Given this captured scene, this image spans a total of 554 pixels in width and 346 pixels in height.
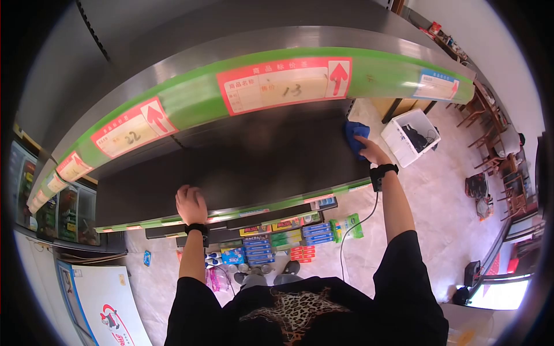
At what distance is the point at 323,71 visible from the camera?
101 millimetres

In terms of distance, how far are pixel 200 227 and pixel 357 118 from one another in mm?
1729

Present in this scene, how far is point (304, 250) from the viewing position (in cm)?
123.5

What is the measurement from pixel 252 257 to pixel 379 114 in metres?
1.888

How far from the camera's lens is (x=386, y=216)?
1.146 ft

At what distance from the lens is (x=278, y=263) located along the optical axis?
3.962ft

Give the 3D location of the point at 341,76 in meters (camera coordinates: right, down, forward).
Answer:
(0.042, -0.069, 0.104)

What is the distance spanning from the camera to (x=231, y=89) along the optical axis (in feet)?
0.329

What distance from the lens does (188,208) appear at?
43.8 centimetres

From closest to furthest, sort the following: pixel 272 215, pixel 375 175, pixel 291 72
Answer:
pixel 291 72 → pixel 375 175 → pixel 272 215

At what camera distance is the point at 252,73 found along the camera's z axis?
9.5 centimetres

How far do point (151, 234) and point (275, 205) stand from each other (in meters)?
0.880

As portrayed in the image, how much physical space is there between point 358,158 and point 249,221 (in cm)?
60.6

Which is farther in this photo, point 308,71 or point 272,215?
point 272,215

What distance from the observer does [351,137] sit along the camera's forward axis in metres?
0.529

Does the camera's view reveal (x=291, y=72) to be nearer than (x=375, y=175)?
Yes

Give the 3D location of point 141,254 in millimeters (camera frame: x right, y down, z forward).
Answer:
(-1423, 802, 1277)

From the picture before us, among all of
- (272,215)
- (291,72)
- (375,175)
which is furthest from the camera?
(272,215)

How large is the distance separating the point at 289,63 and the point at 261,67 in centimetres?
1.7

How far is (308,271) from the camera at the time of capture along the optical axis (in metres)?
1.194

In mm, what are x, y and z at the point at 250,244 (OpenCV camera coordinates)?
(-227, 518, 1259)

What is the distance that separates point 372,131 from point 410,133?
1.590 ft
